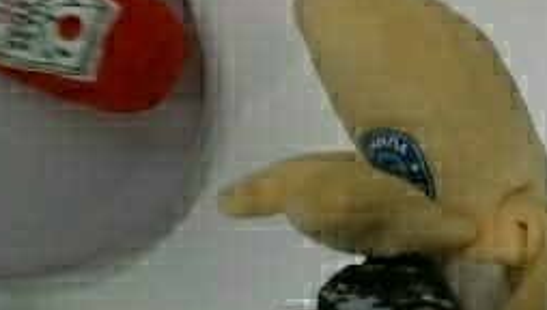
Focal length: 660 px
Along the camera's viewing axis, the banana at pixel column 431, row 166 is 15 cm out.
Between point column 494, row 244 and point column 369, row 306, the lens is nearest to point column 369, row 306.
From the viewpoint of this photo, point column 373, row 218 is 15 cm away.
